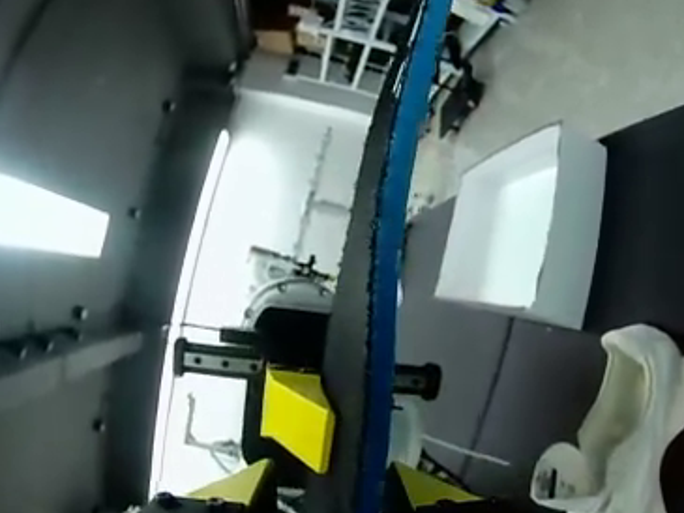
Q1. Does the spot at (x=90, y=261) lie farther from the camera than the spot at (x=276, y=188)? Write 1 for yes and 0 for no.
A1. 0

Q2. please estimate depth for the spot at (x=137, y=390)
Report lengths in m.
A2. 4.4 m

Q3. Estimate how far from the lens the spot at (x=308, y=32) is. Report lengths in m.
A3. 4.2 m

Q4. What distance separates the spot at (x=628, y=100) from the camera in m?
A4. 1.4 m

Q5. In this image, which is closer: the spot at (x=244, y=206) or the spot at (x=68, y=345)?
A5. The spot at (x=68, y=345)

Q6. dist the spot at (x=90, y=261) to the spot at (x=244, y=206) in m?
A6. 2.0 m

